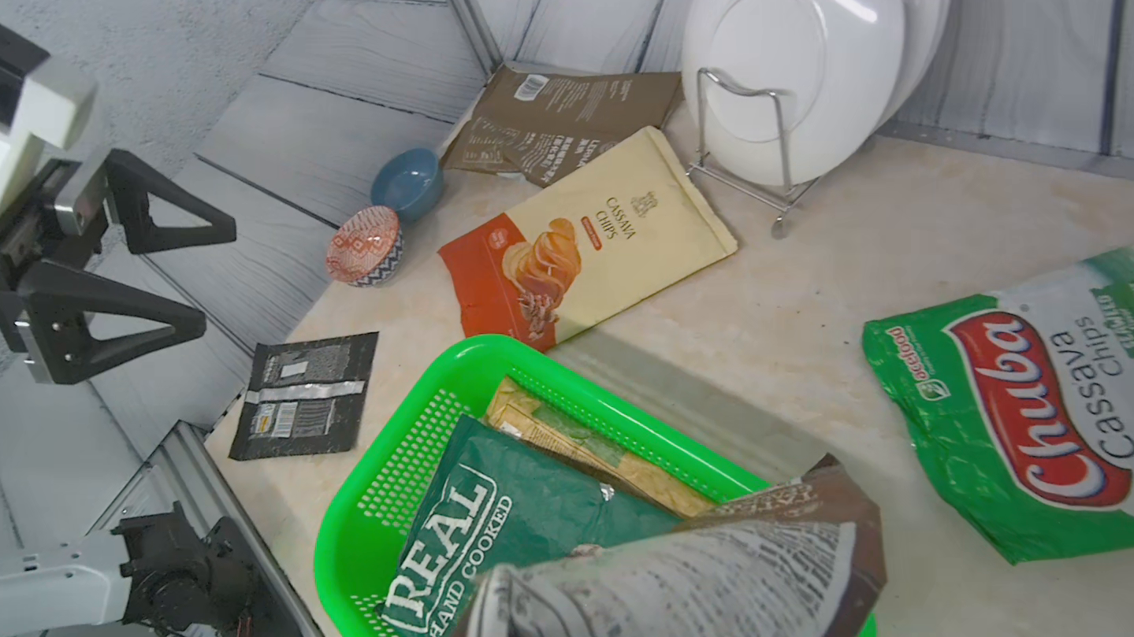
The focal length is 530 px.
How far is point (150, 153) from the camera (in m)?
0.629
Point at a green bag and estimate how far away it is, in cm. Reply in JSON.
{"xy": [515, 509], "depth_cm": 42.0}
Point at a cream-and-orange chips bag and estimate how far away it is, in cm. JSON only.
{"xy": [620, 230], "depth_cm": 56.8}
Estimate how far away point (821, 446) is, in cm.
41.5
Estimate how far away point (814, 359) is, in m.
0.442
